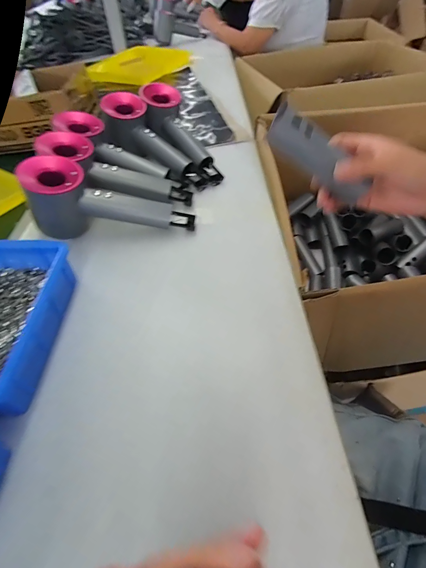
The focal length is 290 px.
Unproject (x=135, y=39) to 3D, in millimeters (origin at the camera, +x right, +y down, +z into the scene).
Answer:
(-296, -937, 1118)

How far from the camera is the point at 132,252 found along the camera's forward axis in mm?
415

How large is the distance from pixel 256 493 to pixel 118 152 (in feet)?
1.666

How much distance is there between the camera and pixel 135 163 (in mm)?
491

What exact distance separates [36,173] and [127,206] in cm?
11.8

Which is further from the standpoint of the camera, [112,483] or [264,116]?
[264,116]

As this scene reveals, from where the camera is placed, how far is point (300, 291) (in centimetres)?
39.8

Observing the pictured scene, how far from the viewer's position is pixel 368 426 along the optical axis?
1.273 feet

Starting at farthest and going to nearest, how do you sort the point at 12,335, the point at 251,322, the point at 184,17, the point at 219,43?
the point at 184,17 → the point at 219,43 → the point at 251,322 → the point at 12,335

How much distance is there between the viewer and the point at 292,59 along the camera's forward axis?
1107mm

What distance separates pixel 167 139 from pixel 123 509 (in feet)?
1.823

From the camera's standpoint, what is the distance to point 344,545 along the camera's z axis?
22.5cm

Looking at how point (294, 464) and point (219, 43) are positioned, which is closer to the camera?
point (294, 464)

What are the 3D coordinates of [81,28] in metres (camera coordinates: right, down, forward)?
(-0.491, -0.951, 1.086)

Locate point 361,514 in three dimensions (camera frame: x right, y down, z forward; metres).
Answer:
(0.120, 0.186, 0.235)

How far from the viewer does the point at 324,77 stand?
1170mm

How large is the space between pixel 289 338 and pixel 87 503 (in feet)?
0.839

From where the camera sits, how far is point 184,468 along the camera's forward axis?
267mm

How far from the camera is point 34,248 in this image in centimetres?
35.5

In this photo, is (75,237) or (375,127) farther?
(375,127)

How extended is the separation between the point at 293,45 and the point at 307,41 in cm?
5.3

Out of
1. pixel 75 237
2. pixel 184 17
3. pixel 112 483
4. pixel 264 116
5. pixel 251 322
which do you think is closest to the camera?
pixel 112 483

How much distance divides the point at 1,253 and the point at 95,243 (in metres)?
0.117
